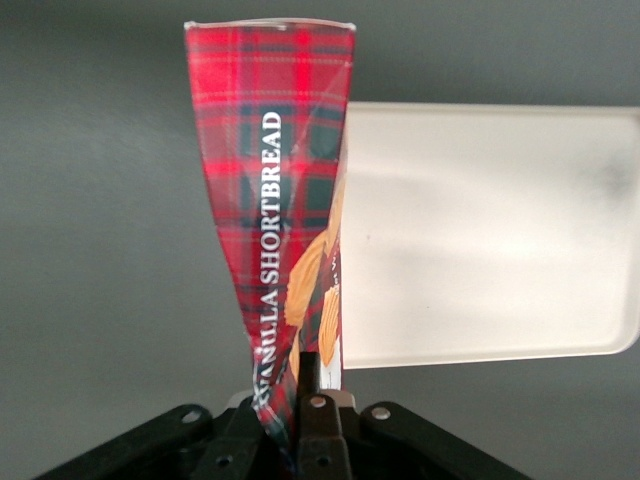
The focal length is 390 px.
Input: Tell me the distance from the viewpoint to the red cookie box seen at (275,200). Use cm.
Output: 8.3 cm
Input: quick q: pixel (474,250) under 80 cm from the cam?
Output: yep
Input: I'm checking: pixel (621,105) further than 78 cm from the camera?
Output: nope
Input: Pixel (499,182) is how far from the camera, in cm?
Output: 39.7 cm
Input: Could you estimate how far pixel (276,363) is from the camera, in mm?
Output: 91 mm
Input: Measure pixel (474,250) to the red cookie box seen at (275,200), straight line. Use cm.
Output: 36.4 cm
